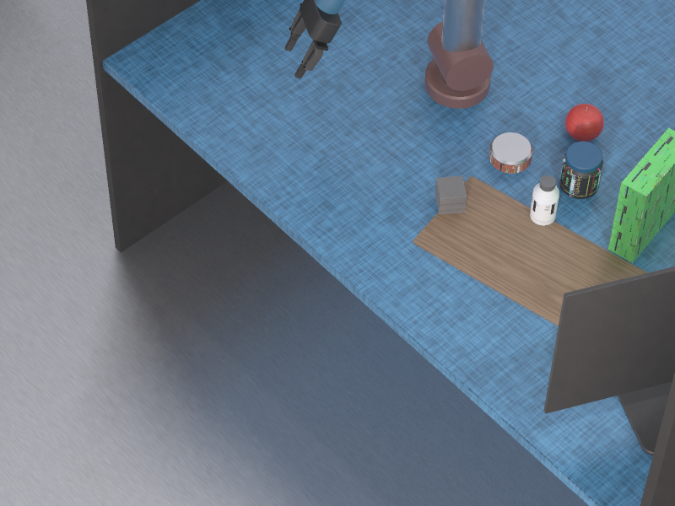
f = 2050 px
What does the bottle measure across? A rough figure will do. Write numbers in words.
five centimetres
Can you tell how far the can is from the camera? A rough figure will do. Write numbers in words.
four hundred five centimetres
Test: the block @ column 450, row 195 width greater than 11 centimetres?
no
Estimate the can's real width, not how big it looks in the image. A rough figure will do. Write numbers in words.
eight centimetres
